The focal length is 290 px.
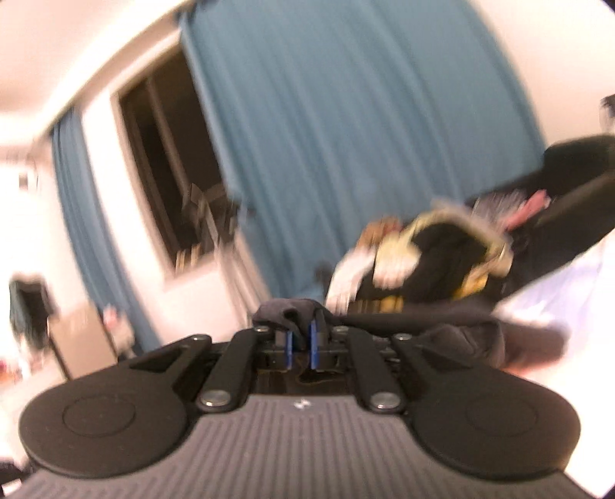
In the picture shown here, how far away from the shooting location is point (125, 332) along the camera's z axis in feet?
5.05

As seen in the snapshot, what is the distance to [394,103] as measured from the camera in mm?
1205

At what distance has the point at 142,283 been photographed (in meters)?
1.71

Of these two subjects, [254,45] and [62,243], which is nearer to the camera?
[254,45]

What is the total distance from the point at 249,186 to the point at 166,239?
0.79 meters

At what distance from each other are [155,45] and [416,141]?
181.0cm

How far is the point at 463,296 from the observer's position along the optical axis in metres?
0.80

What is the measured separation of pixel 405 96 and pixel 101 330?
186.6 centimetres

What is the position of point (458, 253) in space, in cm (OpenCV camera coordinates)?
(51.4, 1.3, 85.2)

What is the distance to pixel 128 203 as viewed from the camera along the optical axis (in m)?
1.62

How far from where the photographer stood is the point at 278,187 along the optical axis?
1.38 metres

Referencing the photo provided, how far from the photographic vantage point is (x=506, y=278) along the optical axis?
759 mm

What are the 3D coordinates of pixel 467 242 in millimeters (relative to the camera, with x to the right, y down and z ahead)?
(571, -26, 877)

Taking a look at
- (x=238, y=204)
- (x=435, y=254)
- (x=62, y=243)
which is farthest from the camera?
(x=62, y=243)

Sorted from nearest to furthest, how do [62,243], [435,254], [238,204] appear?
[435,254]
[238,204]
[62,243]

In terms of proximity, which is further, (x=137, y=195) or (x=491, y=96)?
(x=137, y=195)

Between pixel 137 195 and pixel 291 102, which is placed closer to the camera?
pixel 291 102

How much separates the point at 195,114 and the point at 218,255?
98.4 cm

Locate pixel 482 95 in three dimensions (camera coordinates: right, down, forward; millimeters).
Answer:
(924, -794, 1103)

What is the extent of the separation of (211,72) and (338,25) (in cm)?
73.0

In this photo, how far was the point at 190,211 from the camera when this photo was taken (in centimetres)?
115.2

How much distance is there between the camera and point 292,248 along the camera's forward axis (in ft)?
4.65

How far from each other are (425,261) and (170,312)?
156.7 cm
